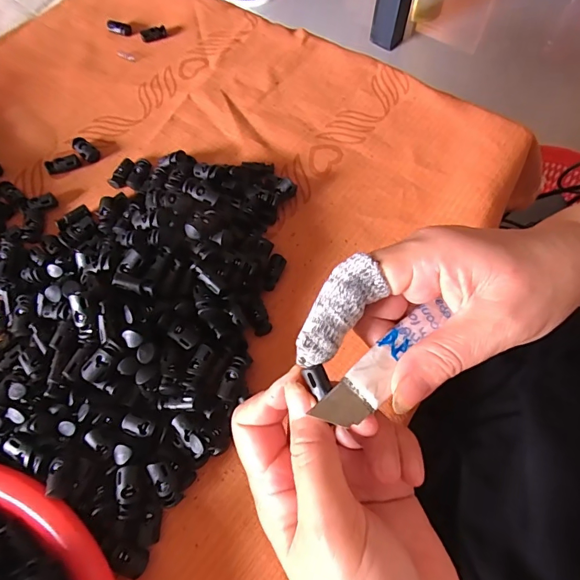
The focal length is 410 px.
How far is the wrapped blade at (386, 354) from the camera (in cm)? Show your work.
Edges: (446, 303), (331, 423)
Real size: about 7.5 cm
Apparent size = sqrt((446 - 331)^2 + (423 - 303)^2) = 166 px
Depth = focal length * real size / apparent size = 410 * 7.5 / 166 = 18.5 cm
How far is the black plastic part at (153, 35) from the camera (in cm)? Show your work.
Edges: (141, 38), (166, 30)
Real size: about 2.8 cm
Apparent size = sqrt((166 - 141)^2 + (38 - 30)^2) = 26 px
Depth = focal length * real size / apparent size = 410 * 2.8 / 26 = 44.2 cm
